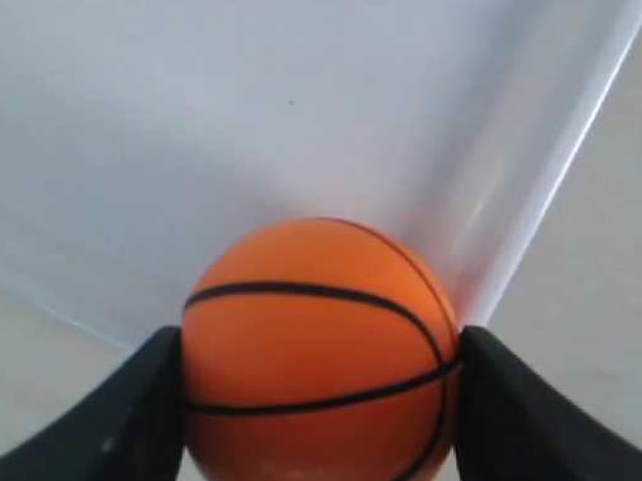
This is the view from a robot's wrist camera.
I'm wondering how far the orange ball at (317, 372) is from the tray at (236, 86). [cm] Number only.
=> 8.0
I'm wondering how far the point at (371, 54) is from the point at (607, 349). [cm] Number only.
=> 8.8
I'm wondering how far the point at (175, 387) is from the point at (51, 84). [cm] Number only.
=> 9.7
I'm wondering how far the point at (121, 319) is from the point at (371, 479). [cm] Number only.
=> 11.7
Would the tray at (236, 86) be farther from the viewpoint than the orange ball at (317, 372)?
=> yes
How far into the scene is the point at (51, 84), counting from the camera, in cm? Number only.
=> 16.1
